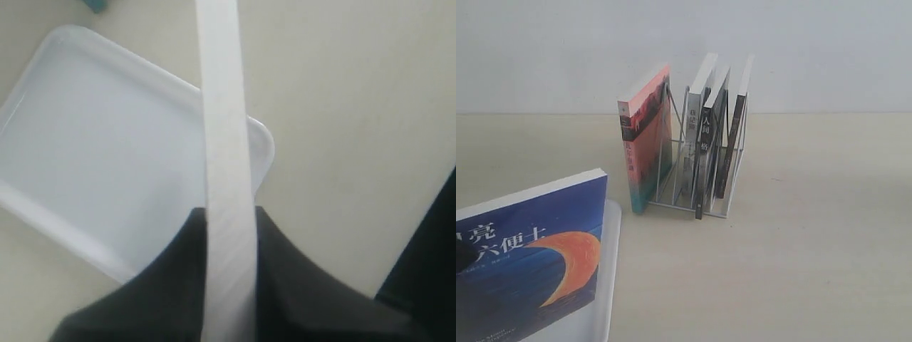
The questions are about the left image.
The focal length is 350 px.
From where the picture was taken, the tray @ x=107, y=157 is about 14 inches away.
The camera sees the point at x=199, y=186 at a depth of 14 inches.
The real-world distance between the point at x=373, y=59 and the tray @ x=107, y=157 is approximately 11 inches.
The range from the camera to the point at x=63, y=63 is 15 inches.
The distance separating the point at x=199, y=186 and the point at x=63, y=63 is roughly 8 inches.
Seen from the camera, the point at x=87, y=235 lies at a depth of 14 inches.
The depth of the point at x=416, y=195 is 13 inches.
